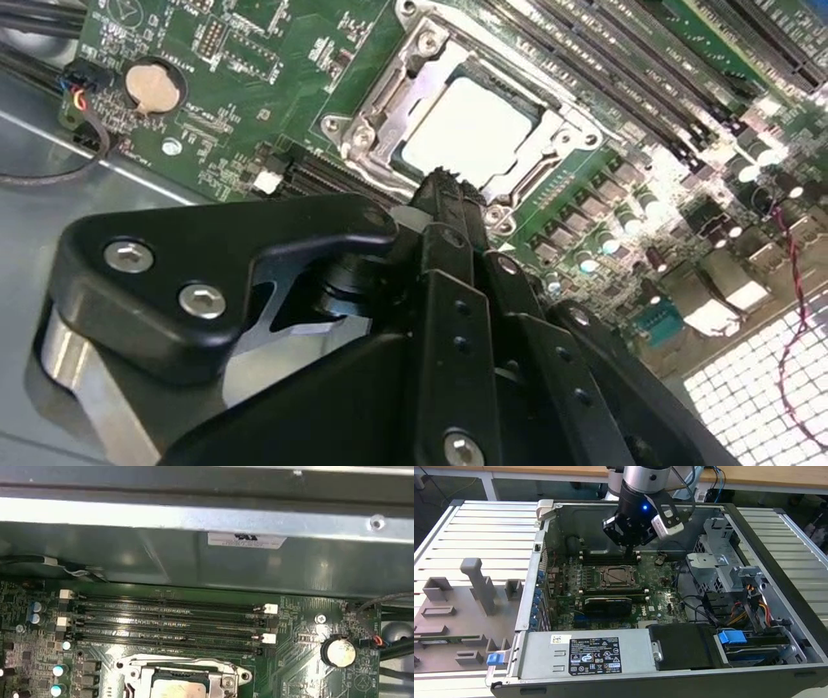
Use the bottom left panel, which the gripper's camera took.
Q1. need width of the round coin battery at <338, 651>
1. 2.4 cm 2. 1.3 cm
A1. 1

Q2. camera to the round coin battery at <338, 651> distance pls
1. 10.4 cm 2. 21.8 cm
A2. 2

